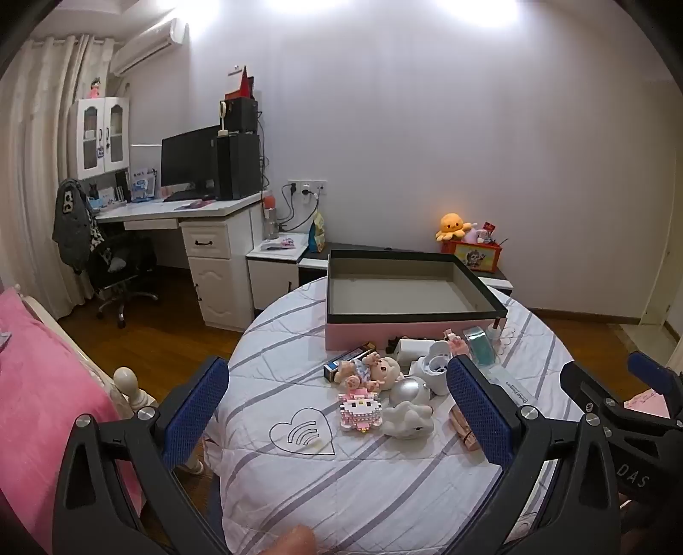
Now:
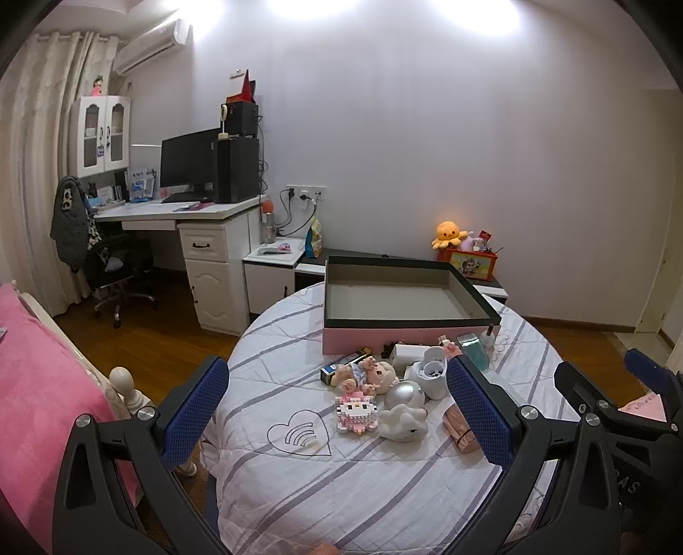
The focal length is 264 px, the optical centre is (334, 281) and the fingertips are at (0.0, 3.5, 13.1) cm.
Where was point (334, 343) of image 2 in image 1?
[337, 338]
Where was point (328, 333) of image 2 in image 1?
[331, 328]
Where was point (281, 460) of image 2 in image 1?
[283, 460]
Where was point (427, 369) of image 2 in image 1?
[432, 364]
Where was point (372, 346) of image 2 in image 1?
[376, 341]
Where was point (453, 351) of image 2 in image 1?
[458, 345]
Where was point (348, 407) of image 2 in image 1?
[352, 404]
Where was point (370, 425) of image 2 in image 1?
[375, 423]
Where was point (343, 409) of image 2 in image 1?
[346, 407]
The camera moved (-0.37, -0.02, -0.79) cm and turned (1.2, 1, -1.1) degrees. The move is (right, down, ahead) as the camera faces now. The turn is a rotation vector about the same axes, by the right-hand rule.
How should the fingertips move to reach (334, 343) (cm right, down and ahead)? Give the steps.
In image 1: (337, 338)
Lens distortion: small
Corrected for the turn = (337, 338) rotated by (-1.2, -1, 1.1) degrees = (331, 344)
Shift in x = 331 - 334 = -3 px, too small to triangulate
Depth by eye ≈ 35.8 cm
Right of the camera ≈ -0.1 cm
Down from the camera ≈ 8.6 cm
Offset = (right, down, depth) - fingertips = (-0.1, 8.6, 35.8) - (0.0, 3.5, 13.1) = (-0.1, 5.1, 22.7) cm
Would the fingertips close on that exact spot? no
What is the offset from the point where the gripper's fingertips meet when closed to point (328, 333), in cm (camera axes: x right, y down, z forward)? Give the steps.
In image 1: (331, 328)
Lens distortion: small
Corrected for the turn = (331, 328) rotated by (-1.2, -1, 1.1) degrees = (325, 334)
Shift in x = 325 - 328 = -3 px, too small to triangulate
Depth by eye ≈ 35.1 cm
Right of the camera = (x - centre x) · depth / focal length = (328 - 334) · 35.1 / 264 = -0.8 cm
Down from the camera = (y - centre y) · depth / focal length = (333 - 281) · 35.1 / 264 = 6.9 cm
Offset = (right, down, depth) - fingertips = (-0.8, 6.9, 35.1) - (0.0, 3.5, 13.1) = (-0.8, 3.4, 22.0) cm
Would the fingertips close on that exact spot? no
